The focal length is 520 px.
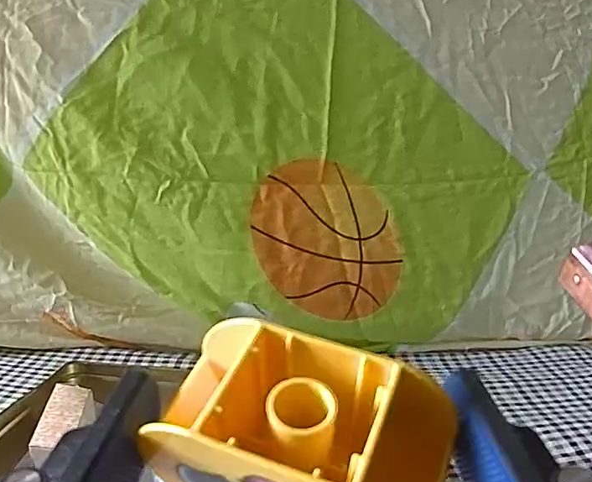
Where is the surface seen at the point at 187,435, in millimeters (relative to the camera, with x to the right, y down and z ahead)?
(-19, 34, 84)

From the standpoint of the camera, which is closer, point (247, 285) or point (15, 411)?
point (15, 411)

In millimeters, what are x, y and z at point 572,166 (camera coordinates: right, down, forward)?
(322, -87, 532)

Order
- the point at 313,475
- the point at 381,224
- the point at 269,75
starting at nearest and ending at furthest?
1. the point at 313,475
2. the point at 269,75
3. the point at 381,224

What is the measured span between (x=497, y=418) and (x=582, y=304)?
0.07 metres

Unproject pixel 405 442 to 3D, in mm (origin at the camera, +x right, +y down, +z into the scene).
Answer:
(20, 37, 88)

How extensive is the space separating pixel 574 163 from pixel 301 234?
1.093ft

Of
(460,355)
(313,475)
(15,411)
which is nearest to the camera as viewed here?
(313,475)

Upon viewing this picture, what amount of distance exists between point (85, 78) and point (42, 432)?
0.33 m

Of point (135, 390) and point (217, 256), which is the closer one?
point (135, 390)

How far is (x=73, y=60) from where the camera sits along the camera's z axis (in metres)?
0.45

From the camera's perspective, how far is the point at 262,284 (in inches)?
19.77

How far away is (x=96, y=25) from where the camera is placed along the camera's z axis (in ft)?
1.46

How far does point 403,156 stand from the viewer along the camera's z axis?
19.82 inches

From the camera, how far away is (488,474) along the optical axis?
0.09 m

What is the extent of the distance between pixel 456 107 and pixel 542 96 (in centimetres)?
11.5

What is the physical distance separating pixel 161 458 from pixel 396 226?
440 mm

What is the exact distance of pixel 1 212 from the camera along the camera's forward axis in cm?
47.4

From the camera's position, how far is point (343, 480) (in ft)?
0.27

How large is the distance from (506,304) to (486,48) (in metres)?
0.29

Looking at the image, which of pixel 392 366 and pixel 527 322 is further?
pixel 527 322

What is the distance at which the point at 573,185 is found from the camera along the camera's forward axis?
1.754ft

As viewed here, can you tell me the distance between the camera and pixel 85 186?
47.0 centimetres
